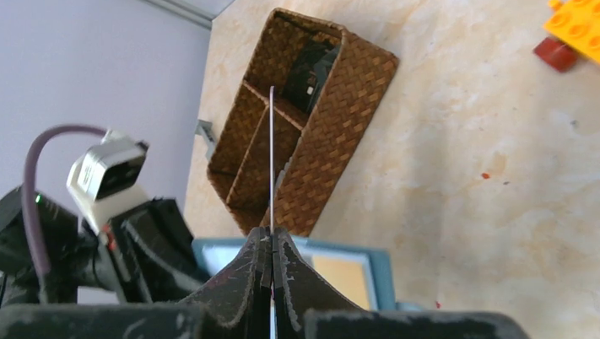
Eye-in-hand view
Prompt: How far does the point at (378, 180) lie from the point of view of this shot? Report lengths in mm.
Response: ~397 millimetres

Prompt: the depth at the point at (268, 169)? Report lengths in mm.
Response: ~502 millimetres

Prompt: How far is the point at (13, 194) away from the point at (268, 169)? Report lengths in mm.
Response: ~289 millimetres

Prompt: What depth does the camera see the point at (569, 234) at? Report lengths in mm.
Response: ~257 millimetres

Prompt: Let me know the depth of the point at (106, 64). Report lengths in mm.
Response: ~791 millimetres

